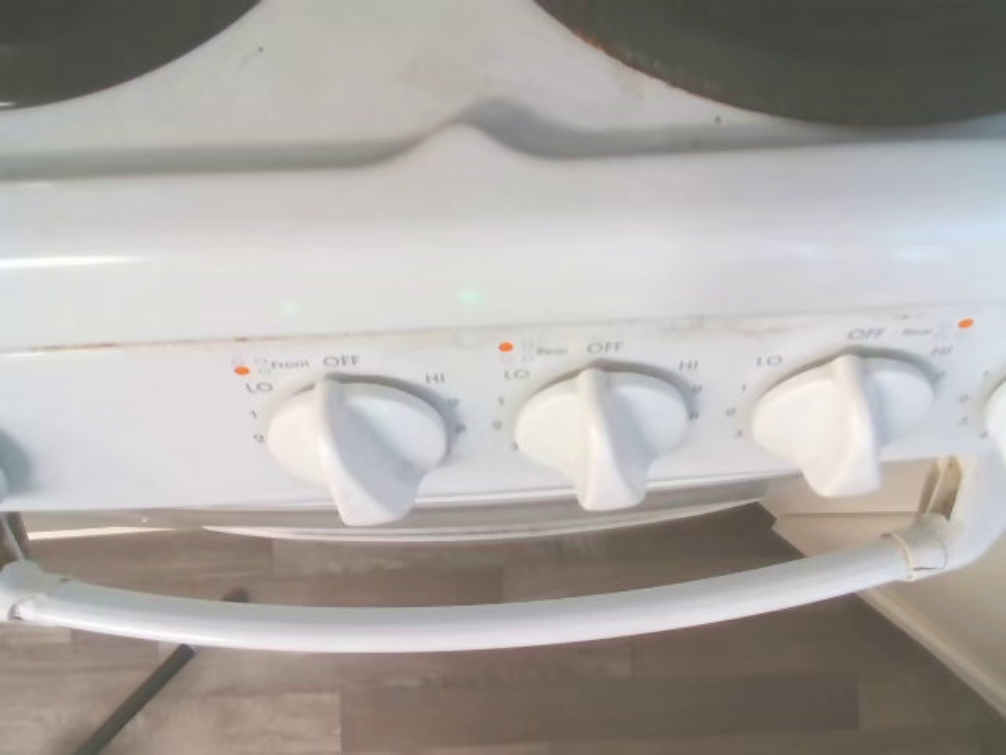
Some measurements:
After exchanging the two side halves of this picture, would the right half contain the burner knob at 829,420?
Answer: no
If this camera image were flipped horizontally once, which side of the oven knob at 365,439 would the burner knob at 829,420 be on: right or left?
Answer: left
